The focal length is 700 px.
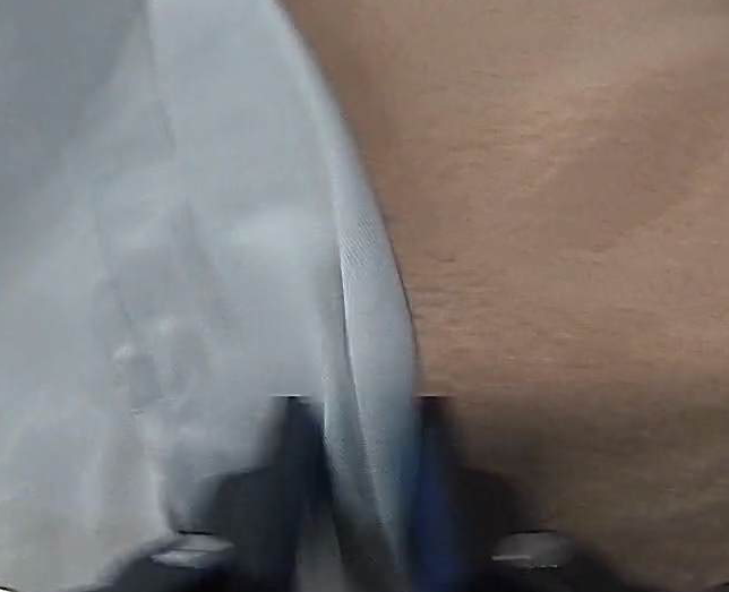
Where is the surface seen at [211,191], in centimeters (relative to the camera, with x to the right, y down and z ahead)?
(-3.2, -2.2, 14.4)

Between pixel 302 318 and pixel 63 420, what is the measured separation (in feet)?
0.183

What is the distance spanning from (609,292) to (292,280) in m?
0.058

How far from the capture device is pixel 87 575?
0.385 feet

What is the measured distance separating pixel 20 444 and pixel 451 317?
0.093 meters

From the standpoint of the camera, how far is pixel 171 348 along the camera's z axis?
13.4cm

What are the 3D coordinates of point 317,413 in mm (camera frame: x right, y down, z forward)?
(-8, 19, 114)

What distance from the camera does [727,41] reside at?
0.133m

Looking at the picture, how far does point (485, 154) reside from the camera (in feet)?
0.463

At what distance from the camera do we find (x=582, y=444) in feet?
0.364

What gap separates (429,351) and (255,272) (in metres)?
0.036

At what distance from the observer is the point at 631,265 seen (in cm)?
12.1

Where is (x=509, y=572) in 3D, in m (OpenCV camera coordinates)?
(0.016, 0.032, 0.074)

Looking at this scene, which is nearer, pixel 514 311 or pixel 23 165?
pixel 514 311

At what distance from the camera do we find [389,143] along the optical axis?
0.150m

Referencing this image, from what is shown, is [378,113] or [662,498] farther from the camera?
[378,113]

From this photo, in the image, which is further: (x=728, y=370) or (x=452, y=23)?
(x=452, y=23)

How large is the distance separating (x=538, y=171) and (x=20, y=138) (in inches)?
5.18

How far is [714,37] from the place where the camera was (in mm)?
135

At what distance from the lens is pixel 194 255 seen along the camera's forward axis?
0.139m

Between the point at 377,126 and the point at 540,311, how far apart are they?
58 millimetres
